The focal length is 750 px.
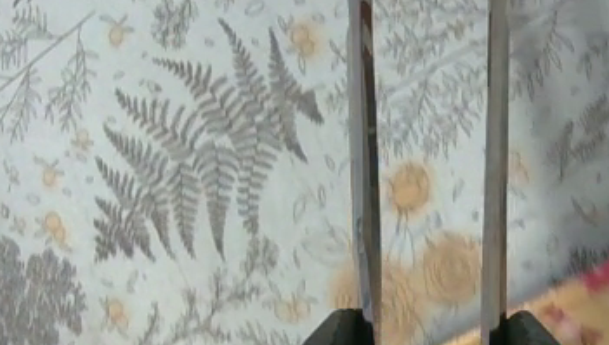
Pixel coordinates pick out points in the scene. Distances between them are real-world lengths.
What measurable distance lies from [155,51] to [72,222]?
106 mm

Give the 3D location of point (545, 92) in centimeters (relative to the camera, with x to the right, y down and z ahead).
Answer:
(9.3, -3.1, 28.2)

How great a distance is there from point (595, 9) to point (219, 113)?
0.178 m

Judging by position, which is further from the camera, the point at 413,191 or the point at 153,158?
the point at 153,158

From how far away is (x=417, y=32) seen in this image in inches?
12.19

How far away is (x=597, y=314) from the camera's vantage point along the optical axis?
271mm

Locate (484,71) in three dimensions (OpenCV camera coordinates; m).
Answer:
(0.072, -0.040, 0.294)

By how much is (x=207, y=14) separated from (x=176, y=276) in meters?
0.127

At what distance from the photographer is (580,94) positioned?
0.275m

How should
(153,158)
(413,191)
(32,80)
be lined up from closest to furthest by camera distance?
(413,191), (153,158), (32,80)

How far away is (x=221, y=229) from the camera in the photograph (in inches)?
14.55

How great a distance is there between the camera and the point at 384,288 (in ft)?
1.063

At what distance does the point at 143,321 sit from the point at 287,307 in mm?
89

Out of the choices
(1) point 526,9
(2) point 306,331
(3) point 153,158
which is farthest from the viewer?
(3) point 153,158

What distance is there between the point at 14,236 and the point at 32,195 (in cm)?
2.8

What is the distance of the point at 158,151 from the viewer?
0.387 meters

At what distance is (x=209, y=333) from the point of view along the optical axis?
37.8cm

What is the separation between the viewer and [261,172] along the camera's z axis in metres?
0.355

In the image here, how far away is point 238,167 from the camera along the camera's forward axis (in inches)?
14.26

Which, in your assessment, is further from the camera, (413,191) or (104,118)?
(104,118)

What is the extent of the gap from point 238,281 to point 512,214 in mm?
141

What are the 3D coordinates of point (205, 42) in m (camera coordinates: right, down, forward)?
(-0.044, -0.060, 0.367)

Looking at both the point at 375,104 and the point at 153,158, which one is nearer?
the point at 375,104
